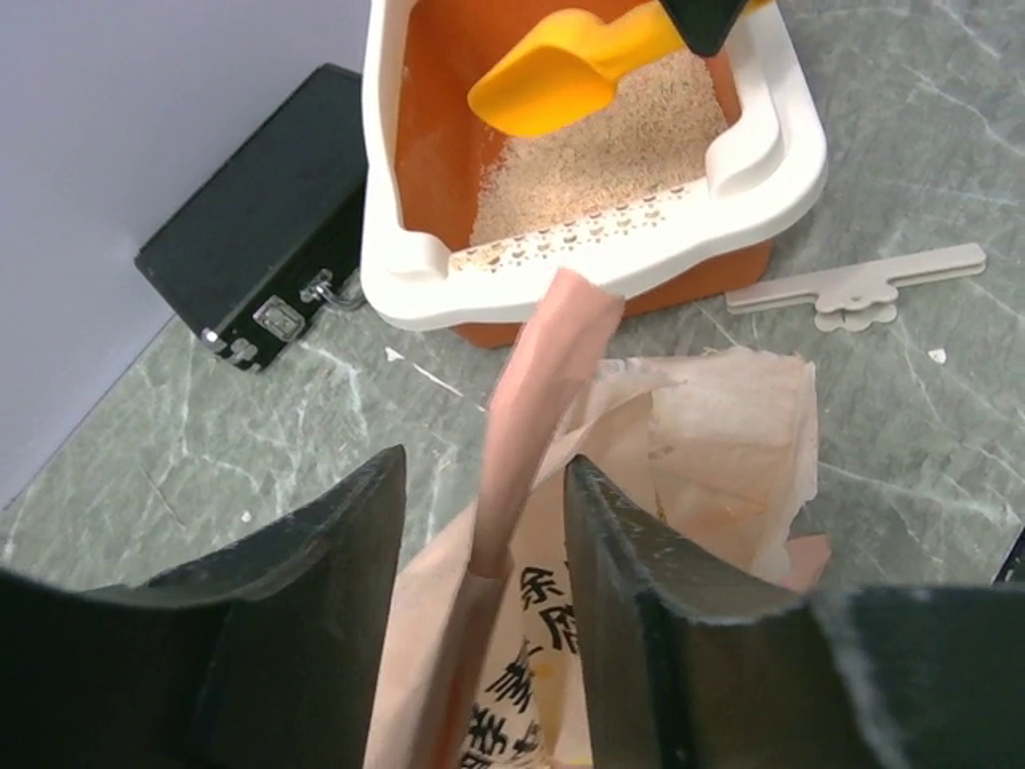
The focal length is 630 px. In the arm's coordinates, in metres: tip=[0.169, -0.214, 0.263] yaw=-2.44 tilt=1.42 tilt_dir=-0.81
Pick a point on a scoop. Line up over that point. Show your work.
Scoop: pixel (561, 76)
Going straight down, the gripper lands at: (658, 632)
Error right in the image: about -0.003 m
Error up in the image: about 0.285 m
Image right, in the arm's axes = (cos(yaw), sin(yaw)) = (cos(-2.44), sin(-2.44)) = (-0.764, -0.645)
Image up, in the arm's axes = (-sin(yaw), cos(yaw)) = (0.645, -0.764)
Move = error right * image right + error up * image up = -0.003 * (-0.764, -0.645) + 0.285 * (0.645, -0.764) = (0.186, -0.216) m
Target = tip + move = (0.169, -0.214) + (0.186, -0.216) = (0.355, -0.430) m
Length of the move = sqrt(0.186^2 + (-0.216)^2) = 0.285 m
Already lined up (within 0.02 m)? 0.285 >= 0.02, so no
